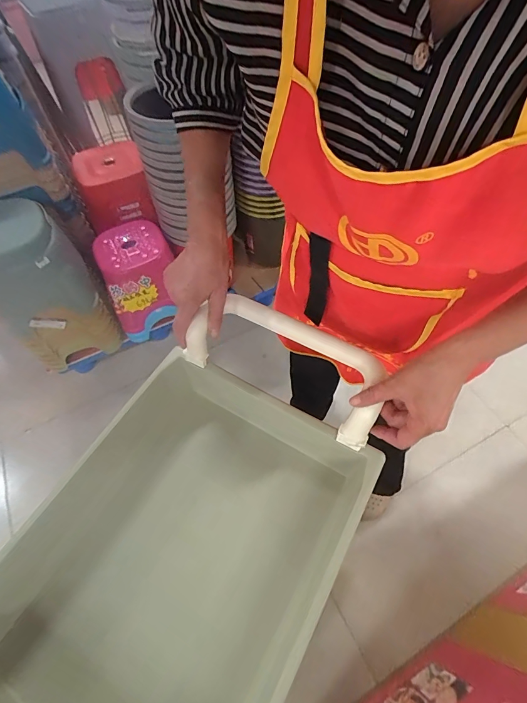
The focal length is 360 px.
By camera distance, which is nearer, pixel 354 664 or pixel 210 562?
pixel 210 562

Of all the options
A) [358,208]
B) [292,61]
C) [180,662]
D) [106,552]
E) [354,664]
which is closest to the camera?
[292,61]

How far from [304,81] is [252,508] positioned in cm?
48.7

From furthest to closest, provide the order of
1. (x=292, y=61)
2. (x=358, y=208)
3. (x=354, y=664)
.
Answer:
1. (x=354, y=664)
2. (x=358, y=208)
3. (x=292, y=61)

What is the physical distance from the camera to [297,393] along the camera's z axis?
1.136m

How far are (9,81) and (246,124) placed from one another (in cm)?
109.4

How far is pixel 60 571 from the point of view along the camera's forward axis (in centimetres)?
46.1

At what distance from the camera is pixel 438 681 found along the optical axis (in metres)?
0.770

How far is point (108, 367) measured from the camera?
4.782 feet

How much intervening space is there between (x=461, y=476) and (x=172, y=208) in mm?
1290

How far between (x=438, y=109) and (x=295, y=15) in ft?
0.329

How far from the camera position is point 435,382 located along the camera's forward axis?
14.15 inches

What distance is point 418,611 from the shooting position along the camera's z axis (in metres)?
1.006

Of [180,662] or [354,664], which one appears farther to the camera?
[354,664]

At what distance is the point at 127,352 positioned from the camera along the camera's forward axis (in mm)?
1477

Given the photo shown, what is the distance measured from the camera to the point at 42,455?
1.330m

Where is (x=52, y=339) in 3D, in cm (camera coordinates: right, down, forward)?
(-66.9, -3.7, 112.8)

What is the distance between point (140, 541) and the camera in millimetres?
488

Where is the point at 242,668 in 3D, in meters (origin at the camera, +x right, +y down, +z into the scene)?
(-0.023, 0.357, 0.403)

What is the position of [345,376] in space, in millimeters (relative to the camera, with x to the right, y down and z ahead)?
(177, 53, 767)

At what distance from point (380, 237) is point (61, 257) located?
1056mm

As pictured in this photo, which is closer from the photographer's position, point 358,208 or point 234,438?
point 358,208

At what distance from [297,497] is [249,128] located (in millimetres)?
482
